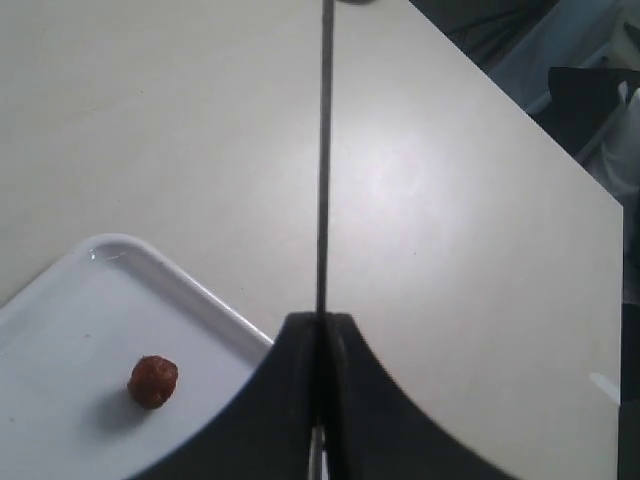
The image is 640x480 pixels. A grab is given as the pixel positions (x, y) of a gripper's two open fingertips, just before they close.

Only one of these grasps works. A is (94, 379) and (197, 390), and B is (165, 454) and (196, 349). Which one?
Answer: A

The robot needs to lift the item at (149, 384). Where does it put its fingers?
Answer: [[116, 354], [177, 417]]

